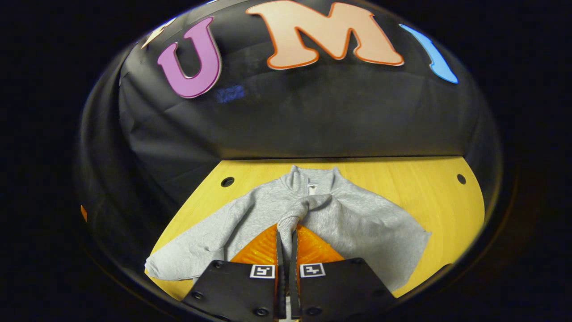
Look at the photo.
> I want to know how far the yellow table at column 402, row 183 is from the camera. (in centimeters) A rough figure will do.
Around 32 cm.
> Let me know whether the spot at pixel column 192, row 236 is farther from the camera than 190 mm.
Yes.
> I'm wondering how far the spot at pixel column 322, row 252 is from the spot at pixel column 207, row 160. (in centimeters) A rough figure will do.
roughly 64 cm
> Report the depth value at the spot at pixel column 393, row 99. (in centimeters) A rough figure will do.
28 cm or so.
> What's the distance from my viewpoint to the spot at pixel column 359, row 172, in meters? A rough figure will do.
Maybe 0.41 m.
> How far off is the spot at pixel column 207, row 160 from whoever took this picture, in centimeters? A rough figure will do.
About 58 cm.
